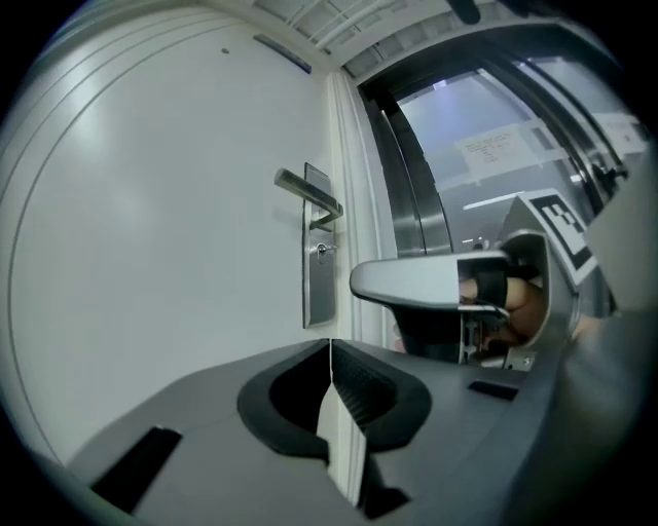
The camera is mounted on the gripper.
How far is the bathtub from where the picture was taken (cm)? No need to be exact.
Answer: not found
Work out which of point x=340, y=241 and point x=368, y=155 is closer to the camera.
Answer: point x=340, y=241
For this image, is the camera closer to point x=211, y=224 or not, when compared with the key? Write 1 for yes and 0 for no.
Answer: 1
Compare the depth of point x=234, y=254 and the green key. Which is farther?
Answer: green key not visible
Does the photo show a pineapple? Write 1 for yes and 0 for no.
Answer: 0
How much farther from the viewer is point x=380, y=139 than point x=361, y=159 (cm)? No need to be exact.
Answer: 27 cm
